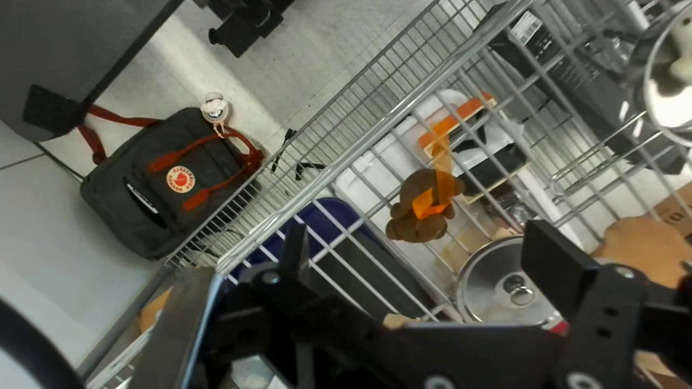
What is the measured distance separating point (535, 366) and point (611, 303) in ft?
0.092

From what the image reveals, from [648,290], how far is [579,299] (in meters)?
0.020

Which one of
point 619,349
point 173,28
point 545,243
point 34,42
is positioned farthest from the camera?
point 173,28

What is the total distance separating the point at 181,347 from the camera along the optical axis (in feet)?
0.293

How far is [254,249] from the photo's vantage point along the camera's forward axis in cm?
33.3

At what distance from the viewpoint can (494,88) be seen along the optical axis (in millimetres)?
834

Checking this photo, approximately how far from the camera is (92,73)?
0.245m

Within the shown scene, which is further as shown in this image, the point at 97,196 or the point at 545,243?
the point at 97,196

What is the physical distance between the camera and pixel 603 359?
0.075 meters

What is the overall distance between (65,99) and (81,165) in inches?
38.43

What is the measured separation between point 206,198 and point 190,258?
0.202m

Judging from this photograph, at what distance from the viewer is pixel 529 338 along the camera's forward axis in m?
0.093

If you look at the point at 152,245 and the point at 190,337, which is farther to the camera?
the point at 152,245

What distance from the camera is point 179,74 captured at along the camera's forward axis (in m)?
0.973

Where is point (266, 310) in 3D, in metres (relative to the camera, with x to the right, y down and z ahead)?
(-0.023, 0.032, 0.111)

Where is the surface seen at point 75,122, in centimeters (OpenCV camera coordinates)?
(-17.8, -4.8, 25.9)

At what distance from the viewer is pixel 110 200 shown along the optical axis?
3.104ft
